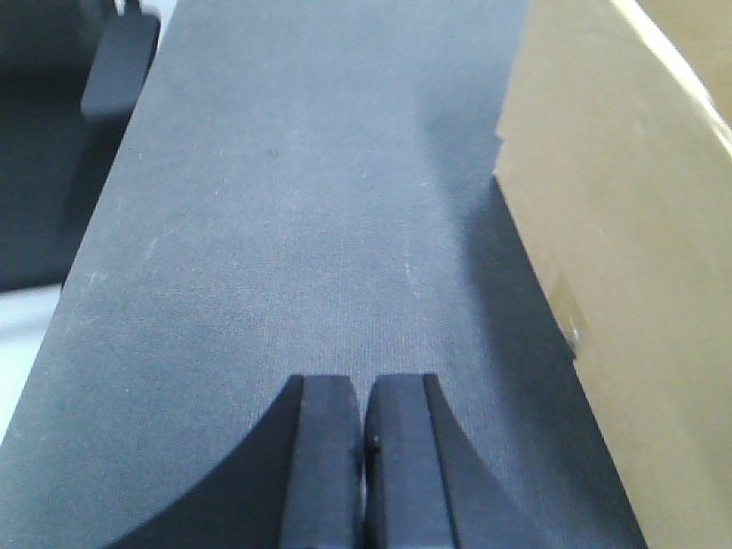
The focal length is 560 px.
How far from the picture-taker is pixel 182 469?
32.7 cm

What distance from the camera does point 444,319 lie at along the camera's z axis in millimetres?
388

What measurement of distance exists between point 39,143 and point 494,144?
0.84m

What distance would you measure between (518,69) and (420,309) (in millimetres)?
178

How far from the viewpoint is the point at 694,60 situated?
16.31 inches

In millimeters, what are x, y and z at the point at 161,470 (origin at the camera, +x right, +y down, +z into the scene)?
(-109, 127, 327)

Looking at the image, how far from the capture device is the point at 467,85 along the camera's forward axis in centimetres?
56.0

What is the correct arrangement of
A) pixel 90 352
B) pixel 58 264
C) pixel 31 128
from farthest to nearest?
pixel 31 128 > pixel 58 264 > pixel 90 352

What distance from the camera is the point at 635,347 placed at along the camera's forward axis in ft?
0.93

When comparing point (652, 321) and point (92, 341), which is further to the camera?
point (92, 341)

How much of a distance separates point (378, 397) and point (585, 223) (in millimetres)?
262

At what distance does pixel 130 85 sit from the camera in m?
0.79

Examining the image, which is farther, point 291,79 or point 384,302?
point 291,79

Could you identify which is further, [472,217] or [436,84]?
[436,84]

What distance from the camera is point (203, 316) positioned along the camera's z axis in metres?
0.39

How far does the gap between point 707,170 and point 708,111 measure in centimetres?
2.3

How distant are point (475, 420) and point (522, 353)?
0.191 ft

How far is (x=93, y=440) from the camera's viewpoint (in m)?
0.34

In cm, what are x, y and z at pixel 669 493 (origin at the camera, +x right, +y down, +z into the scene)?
(15.0, 11.6, 26.8)

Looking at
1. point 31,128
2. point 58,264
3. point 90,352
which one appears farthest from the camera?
point 31,128

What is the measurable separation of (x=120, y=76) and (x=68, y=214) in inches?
9.98

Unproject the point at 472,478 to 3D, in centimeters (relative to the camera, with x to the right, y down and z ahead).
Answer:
(1.6, 3.1, 7.7)

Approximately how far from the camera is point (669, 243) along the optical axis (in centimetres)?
24.6
